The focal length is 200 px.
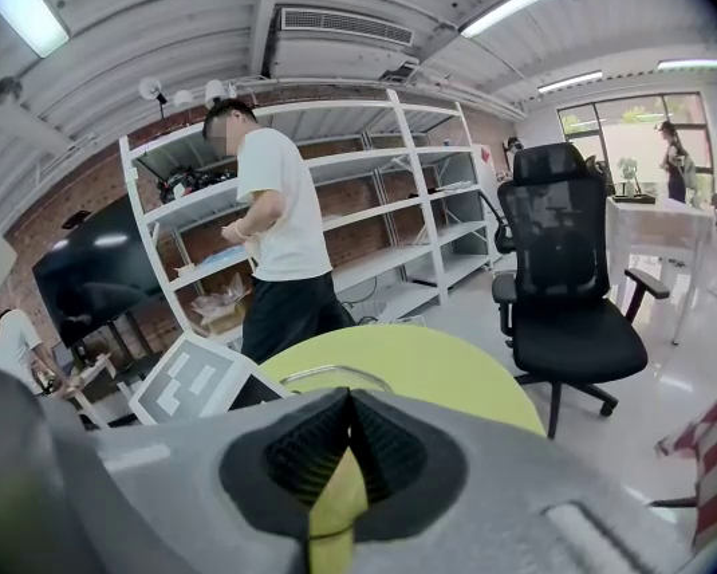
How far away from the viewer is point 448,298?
79.21 inches

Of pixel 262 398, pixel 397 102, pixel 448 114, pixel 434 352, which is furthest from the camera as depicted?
pixel 448 114

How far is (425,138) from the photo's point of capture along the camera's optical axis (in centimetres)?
231.3

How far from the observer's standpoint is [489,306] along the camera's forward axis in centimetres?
168.1

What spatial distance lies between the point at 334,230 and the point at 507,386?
6.423 feet

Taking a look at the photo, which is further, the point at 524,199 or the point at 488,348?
the point at 488,348

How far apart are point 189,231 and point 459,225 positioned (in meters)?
2.809

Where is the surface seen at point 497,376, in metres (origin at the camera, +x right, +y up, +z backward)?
(0.220, -0.139, -0.272)

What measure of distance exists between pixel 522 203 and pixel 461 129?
193.3 cm

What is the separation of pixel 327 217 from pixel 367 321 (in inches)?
29.72

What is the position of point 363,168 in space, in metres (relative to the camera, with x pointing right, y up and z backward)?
(0.060, 1.105, -1.740)

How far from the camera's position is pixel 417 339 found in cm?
42.3

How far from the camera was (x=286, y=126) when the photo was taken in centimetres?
127.1

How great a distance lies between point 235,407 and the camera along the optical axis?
0.089 m

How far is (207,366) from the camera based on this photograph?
9.4cm

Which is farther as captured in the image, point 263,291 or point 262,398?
point 263,291

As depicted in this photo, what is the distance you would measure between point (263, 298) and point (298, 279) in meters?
0.141

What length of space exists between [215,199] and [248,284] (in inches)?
32.32

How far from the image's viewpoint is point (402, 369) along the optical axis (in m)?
0.357

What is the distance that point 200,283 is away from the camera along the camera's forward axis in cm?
145.2

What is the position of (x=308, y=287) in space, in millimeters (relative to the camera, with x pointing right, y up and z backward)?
(-178, -2, -716)

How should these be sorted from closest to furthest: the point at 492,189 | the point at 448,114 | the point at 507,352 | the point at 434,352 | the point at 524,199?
1. the point at 434,352
2. the point at 524,199
3. the point at 507,352
4. the point at 448,114
5. the point at 492,189

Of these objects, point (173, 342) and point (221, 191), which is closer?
point (221, 191)
